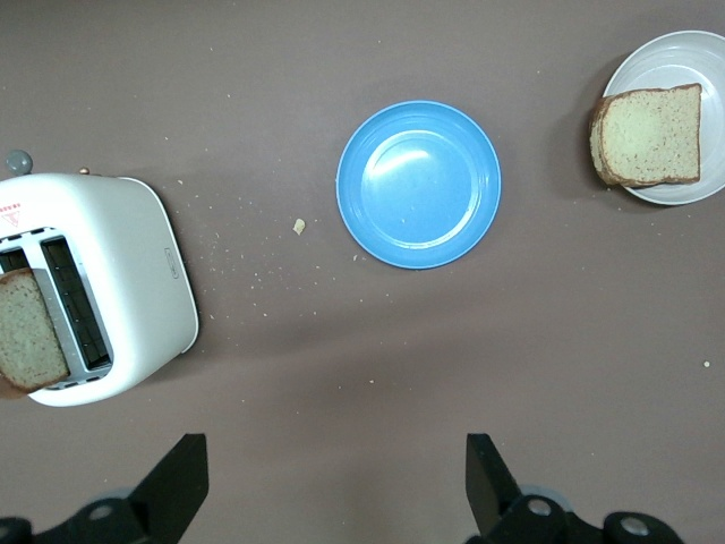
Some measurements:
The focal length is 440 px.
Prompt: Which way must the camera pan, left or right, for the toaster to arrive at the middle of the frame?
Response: left

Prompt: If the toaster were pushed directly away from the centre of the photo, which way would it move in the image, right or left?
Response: left

